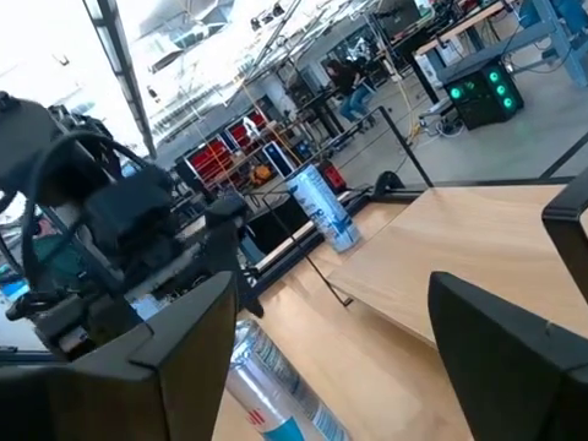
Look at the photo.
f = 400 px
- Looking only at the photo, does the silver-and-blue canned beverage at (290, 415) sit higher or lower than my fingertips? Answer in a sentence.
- The silver-and-blue canned beverage at (290, 415) is lower in the photo.
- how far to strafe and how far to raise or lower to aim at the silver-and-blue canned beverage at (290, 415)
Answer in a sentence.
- For the TCP to aim directly at the silver-and-blue canned beverage at (290, 415), the required in-plane correction is 1.9 cm to the left and 19.0 cm down.
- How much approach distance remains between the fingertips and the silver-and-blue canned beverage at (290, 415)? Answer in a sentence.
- Only counting the approach direction, the silver-and-blue canned beverage at (290, 415) is forward of the fingertip plane by 13.5 cm.
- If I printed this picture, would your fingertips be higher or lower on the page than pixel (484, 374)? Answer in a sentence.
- The fingertips are higher in the picture.
